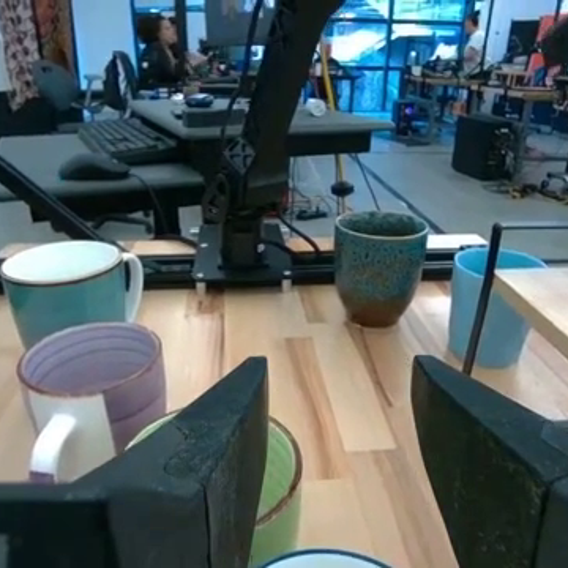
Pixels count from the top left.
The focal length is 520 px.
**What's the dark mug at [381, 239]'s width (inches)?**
Something like 3.5 in.

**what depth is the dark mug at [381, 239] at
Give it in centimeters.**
It's roughly 51.3 cm from the lens.

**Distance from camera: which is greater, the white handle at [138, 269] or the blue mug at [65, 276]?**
The white handle is the farther one.

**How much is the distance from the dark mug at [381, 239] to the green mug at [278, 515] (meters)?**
Roughly 0.340 m.

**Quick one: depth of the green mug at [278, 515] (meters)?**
0.220 m or so.

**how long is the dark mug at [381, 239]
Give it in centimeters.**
around 12.9 cm

